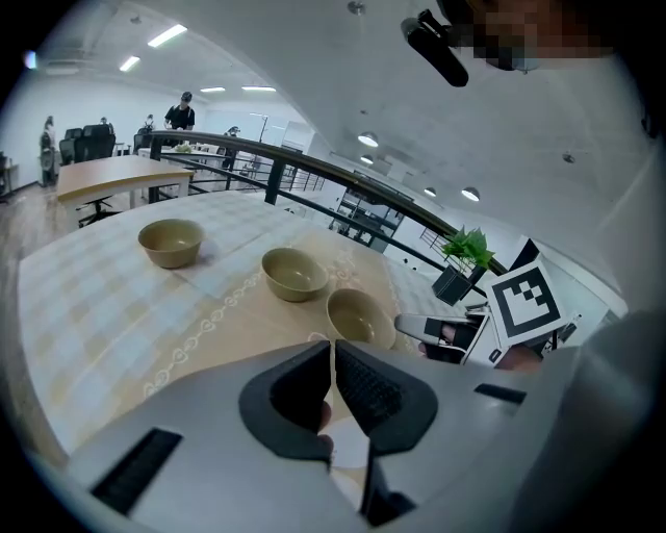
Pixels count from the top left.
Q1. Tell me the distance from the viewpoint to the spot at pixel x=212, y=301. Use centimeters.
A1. 19.0 cm.

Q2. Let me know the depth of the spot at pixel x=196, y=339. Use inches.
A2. 5.5 in.

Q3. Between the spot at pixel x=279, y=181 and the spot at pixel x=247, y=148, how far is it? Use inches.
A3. 11.2 in.

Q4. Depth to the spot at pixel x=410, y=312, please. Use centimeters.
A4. 36.8 cm.

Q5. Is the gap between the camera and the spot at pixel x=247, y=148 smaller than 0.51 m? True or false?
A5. False.

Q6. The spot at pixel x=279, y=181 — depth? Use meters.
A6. 0.816 m.

